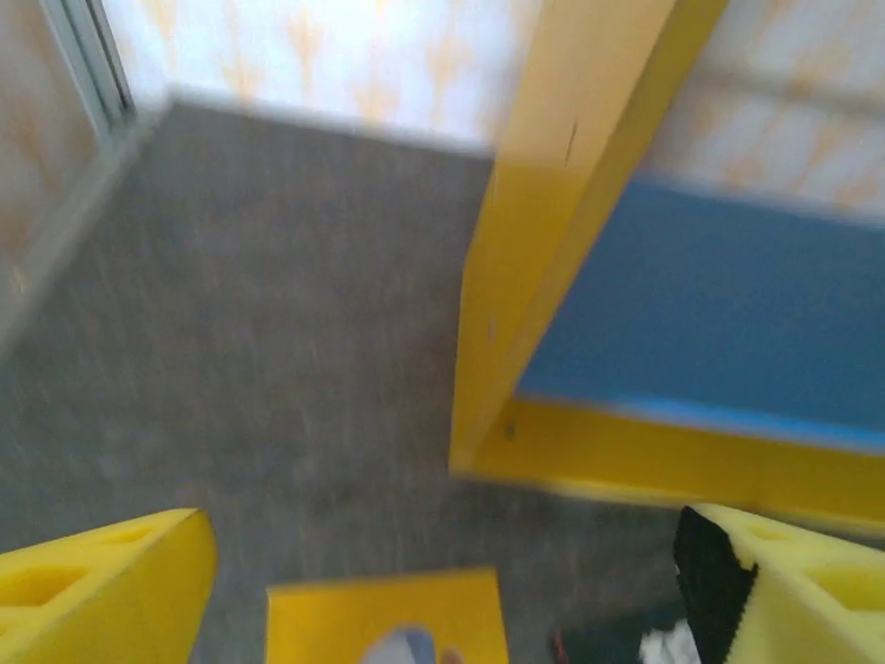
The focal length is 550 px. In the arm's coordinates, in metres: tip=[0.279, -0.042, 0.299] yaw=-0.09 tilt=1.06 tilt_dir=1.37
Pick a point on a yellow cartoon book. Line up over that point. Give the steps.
Yellow cartoon book: at (419, 619)
Spot straight below the gripper: (353, 654)
Error right in the image ≈ 0.038 m
Error up in the image ≈ 0.020 m
Image right, in the arm's axes = (cos(yaw), sin(yaw)) = (cos(-0.09), sin(-0.09)) = (0.996, -0.090)
Image up, in the arm's axes = (-sin(yaw), cos(yaw)) = (0.090, 0.996)
Move = error right × image right + error up × image up = 0.038 × (0.996, -0.090) + 0.020 × (0.090, 0.996) = (0.040, 0.017) m
Goal = tip + move = (0.279, -0.042) + (0.040, 0.017) = (0.319, -0.025) m
Length of the move = √(0.040² + 0.017²) = 0.043 m
Lined up to begin with (within 0.02 m)? 0.043 ≥ 0.02, so no
